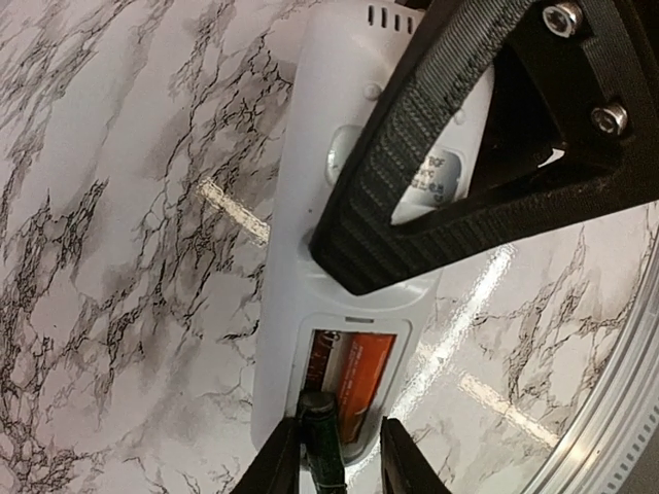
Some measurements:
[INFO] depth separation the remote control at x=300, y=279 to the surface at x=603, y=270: 141mm.
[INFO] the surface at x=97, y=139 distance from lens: 199mm.
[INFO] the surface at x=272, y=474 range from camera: 64mm.
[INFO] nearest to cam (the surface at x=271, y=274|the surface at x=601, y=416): The surface at x=271, y=274.
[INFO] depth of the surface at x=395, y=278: 67mm.
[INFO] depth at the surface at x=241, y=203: 202mm.
